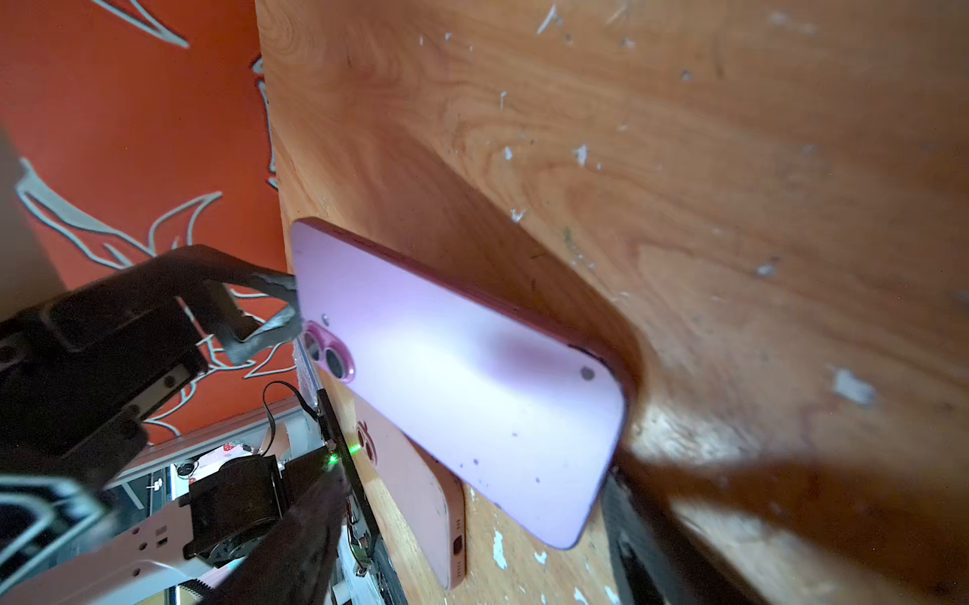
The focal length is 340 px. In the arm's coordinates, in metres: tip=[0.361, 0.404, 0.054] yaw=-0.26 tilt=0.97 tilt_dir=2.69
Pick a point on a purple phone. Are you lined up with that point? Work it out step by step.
Purple phone: at (486, 381)
Going straight down, the gripper lands at: (516, 457)
Error right in the picture ≈ -0.011 m
Error up in the picture ≈ 0.021 m
Picture right, in the arm's axes = (cos(yaw), sin(yaw)) = (cos(-0.26), sin(-0.26)) = (0.966, -0.257)
Picture up, in the arm's axes = (-sin(yaw), cos(yaw)) = (0.257, 0.966)
Move = error right × picture right + error up × picture up = -0.011 × (0.966, -0.257) + 0.021 × (0.257, 0.966) = (-0.005, 0.023) m
Target = tip + move = (0.361, 0.404) + (-0.005, 0.023) = (0.356, 0.427) m
Distance to move = √((-0.005)² + 0.023²) = 0.024 m
Lined up (within 0.02 m)? 0.024 ≥ 0.02, so no
